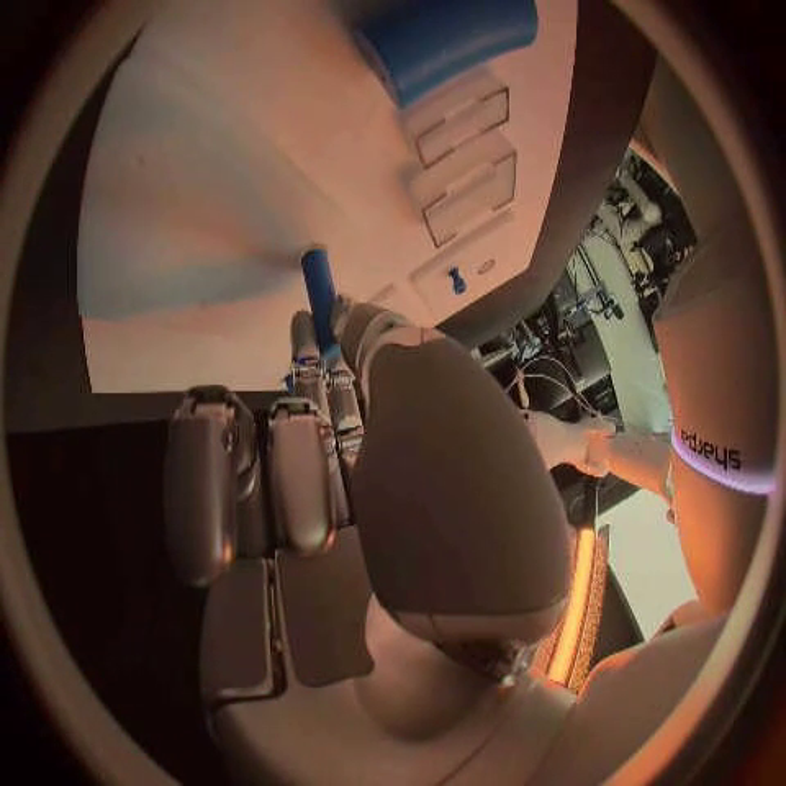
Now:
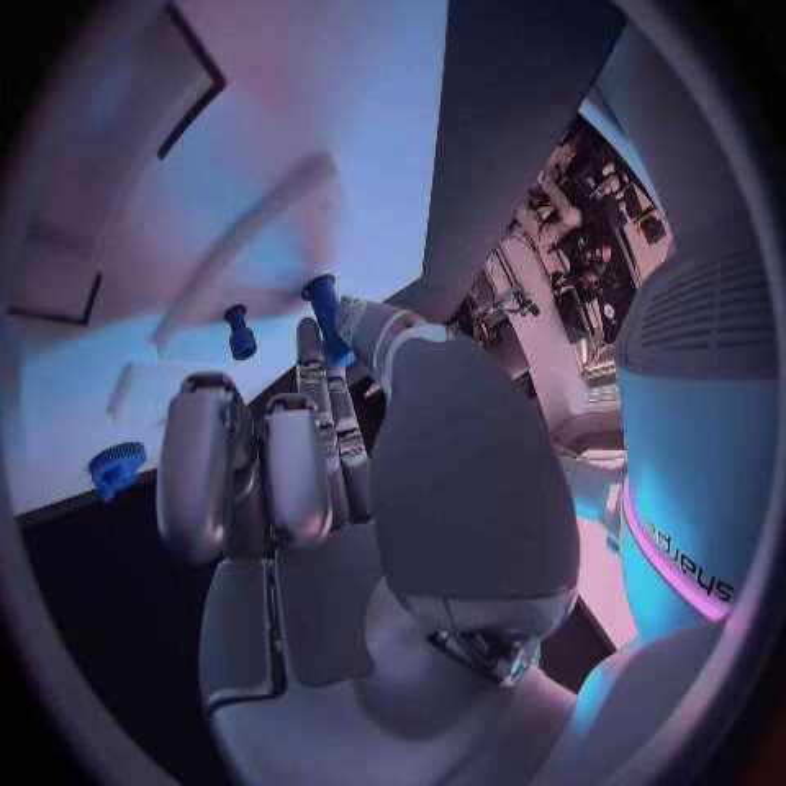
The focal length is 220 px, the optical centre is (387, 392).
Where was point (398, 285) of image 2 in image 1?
[514, 273]
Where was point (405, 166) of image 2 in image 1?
[533, 211]
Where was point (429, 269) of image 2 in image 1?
[532, 264]
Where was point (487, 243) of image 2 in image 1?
[569, 241]
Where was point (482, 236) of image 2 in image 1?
[566, 242]
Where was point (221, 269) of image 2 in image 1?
[461, 247]
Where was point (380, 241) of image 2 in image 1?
[514, 246]
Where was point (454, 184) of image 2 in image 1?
[552, 215]
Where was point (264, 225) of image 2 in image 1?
[482, 233]
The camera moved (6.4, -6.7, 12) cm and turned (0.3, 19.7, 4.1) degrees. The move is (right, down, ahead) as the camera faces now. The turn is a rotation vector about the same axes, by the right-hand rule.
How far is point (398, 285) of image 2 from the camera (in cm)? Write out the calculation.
In image 1: (514, 273)
Lens distortion: too large to triangulate
Depth ~ 21.2 cm
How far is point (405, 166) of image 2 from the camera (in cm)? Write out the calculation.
In image 1: (533, 211)
Lens distortion: too large to triangulate
Depth ~ 8.4 cm
